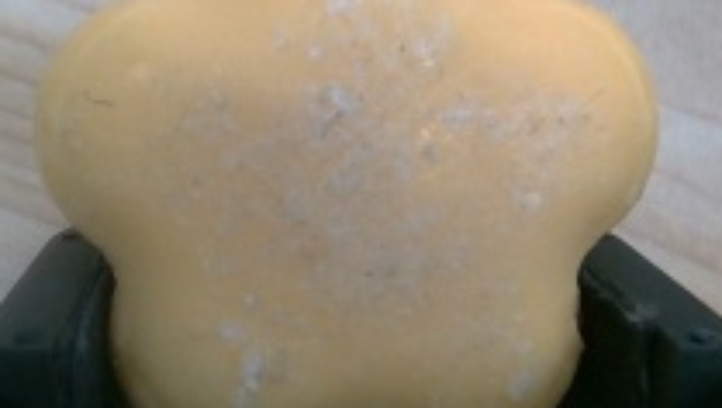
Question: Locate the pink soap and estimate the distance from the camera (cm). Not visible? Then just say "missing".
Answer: missing

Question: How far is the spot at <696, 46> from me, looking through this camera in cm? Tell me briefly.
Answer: The distance between the lens and the spot at <696, 46> is 13.4 centimetres.

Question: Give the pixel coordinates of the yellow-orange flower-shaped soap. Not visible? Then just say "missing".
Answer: <350, 160>

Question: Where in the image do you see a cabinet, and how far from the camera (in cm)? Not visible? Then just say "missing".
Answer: missing

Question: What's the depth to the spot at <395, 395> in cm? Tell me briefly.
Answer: From the viewpoint of this photo, the spot at <395, 395> is 7.0 centimetres away.

